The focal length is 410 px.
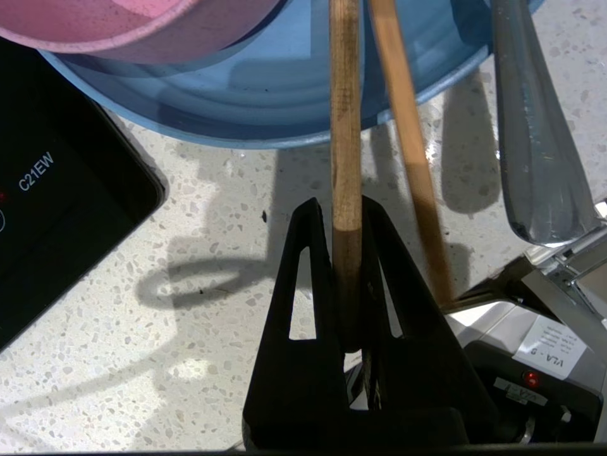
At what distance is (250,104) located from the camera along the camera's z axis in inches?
5.81

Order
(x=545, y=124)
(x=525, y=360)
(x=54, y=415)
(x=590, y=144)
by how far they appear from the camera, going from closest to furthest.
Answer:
(x=545, y=124), (x=590, y=144), (x=54, y=415), (x=525, y=360)

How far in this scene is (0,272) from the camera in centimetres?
18.3

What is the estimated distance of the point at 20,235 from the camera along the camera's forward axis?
0.584 feet

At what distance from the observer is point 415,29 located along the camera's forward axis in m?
0.132

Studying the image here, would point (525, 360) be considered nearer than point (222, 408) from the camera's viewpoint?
No

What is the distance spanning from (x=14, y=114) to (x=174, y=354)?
0.401 ft

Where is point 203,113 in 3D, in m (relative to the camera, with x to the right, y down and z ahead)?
(-0.035, -0.040, 0.145)

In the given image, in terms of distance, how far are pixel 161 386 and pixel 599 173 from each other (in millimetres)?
199

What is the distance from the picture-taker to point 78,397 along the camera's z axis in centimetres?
20.1

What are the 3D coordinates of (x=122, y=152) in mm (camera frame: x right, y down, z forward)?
(-72, -30, 165)

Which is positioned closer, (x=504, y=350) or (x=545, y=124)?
(x=545, y=124)

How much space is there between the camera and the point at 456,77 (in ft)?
0.392

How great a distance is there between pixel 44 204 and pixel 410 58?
6.14 inches

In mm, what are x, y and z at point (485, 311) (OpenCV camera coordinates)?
(357, 164, 797)

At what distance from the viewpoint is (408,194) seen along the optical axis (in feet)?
0.493

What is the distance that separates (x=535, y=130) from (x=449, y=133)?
0.152ft

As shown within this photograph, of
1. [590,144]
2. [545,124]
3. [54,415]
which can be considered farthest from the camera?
[54,415]

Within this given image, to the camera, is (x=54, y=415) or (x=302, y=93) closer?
(x=302, y=93)

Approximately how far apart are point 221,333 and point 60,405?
0.099m

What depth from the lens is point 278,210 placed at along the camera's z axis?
0.165 m

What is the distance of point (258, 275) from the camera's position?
0.561ft
